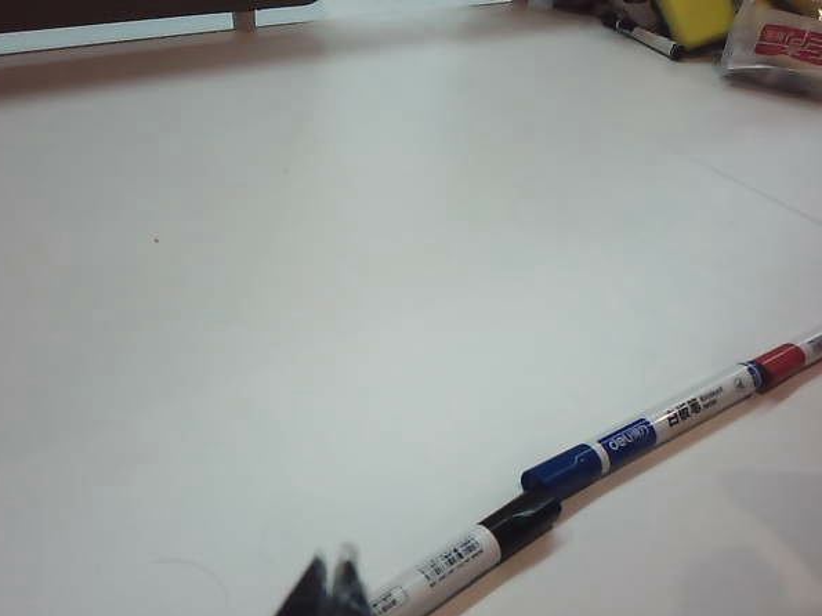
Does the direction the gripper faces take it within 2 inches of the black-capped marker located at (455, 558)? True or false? False
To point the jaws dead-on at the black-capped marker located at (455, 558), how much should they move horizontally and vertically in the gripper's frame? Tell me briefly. It's 1.2 inches to the right and 3.7 inches down.
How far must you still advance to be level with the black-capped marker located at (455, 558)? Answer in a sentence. Only counting the approach direction, the black-capped marker located at (455, 558) is forward of the fingertip plane by 3.4 inches.
